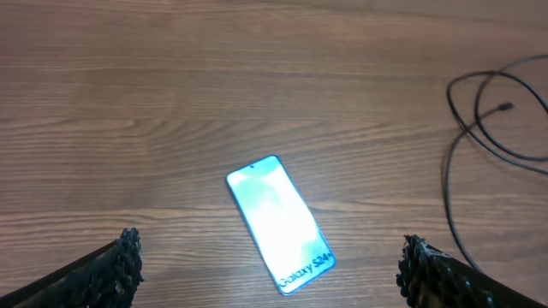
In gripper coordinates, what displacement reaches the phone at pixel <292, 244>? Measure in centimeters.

2.1 cm to the right, then 16.6 cm down, then 17.6 cm forward

